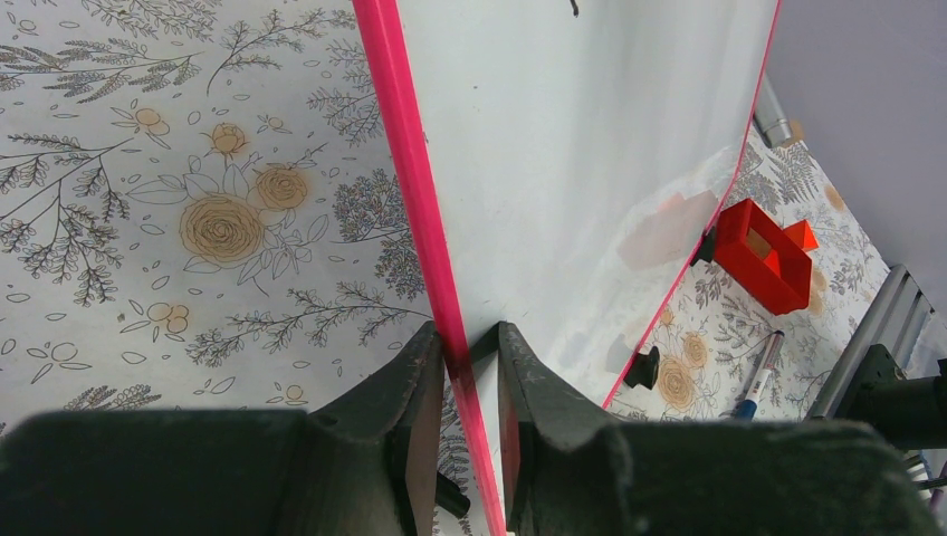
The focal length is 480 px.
(1) What lateral correction lines the TCP up with the marker (m)?
Solution: 0.279 m to the right
(2) So how far away from us is the marker in this picture (m)?
Solution: 0.442 m
